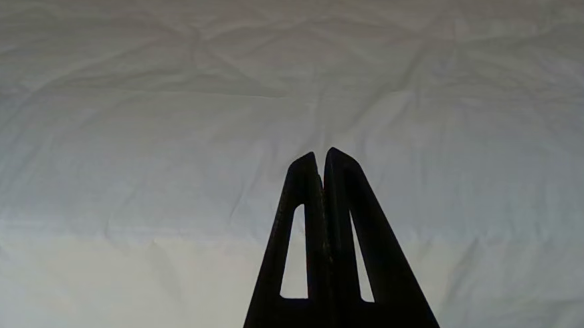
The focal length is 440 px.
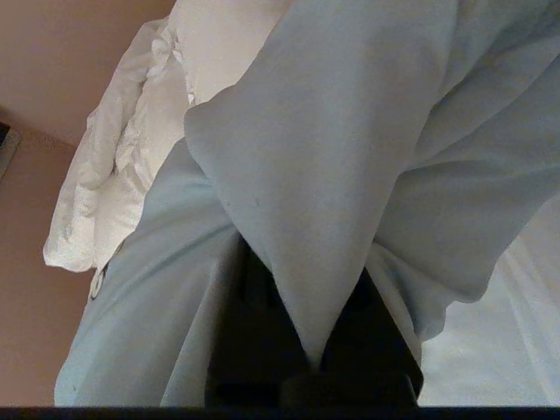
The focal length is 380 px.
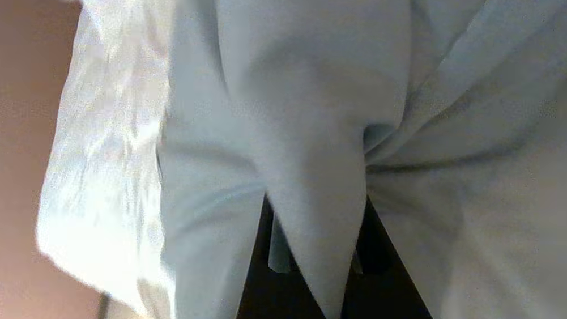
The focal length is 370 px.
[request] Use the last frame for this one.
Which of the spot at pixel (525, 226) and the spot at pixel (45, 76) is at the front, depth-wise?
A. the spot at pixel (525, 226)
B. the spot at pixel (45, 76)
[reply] A
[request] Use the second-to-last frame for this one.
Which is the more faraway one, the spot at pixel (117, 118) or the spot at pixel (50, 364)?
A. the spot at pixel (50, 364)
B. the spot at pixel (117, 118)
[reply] A
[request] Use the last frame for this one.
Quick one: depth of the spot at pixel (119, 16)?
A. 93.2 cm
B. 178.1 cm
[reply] A
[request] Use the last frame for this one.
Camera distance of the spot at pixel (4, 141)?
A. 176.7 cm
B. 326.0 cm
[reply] A
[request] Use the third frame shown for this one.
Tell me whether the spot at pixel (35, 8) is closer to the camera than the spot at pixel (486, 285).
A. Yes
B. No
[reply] B
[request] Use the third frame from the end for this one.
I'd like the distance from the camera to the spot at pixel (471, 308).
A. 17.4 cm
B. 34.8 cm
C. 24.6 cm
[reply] B
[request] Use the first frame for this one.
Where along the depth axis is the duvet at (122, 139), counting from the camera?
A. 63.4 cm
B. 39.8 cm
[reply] B
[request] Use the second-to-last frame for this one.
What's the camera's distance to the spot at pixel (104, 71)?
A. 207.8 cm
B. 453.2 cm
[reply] A
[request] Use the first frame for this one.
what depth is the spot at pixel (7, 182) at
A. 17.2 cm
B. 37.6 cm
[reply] B
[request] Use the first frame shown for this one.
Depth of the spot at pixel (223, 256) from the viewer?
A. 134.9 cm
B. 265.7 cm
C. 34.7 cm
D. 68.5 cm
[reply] C
